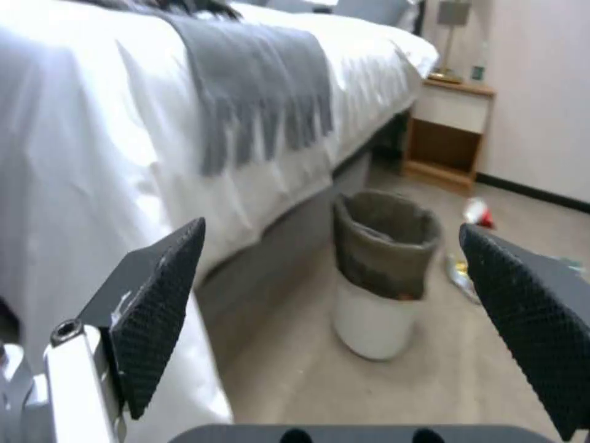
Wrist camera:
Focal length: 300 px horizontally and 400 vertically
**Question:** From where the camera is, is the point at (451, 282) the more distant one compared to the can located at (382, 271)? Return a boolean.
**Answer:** true

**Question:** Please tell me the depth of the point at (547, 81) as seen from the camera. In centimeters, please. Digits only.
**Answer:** 156.9

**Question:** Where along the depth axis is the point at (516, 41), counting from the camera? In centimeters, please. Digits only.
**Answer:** 159.1

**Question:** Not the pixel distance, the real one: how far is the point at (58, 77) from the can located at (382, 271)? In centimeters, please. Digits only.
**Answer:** 57.8

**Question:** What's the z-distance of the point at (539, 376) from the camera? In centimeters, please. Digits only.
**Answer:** 8.0

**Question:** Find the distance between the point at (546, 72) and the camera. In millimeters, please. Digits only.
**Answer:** 1564

